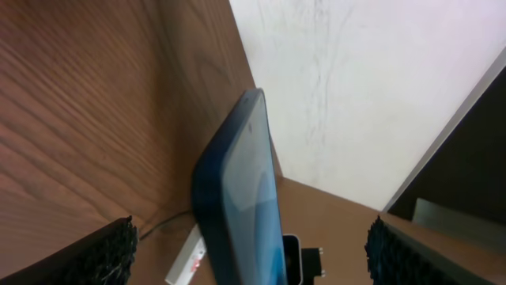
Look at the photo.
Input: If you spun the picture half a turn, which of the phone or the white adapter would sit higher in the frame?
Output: the white adapter
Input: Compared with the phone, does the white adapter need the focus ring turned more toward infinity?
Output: yes
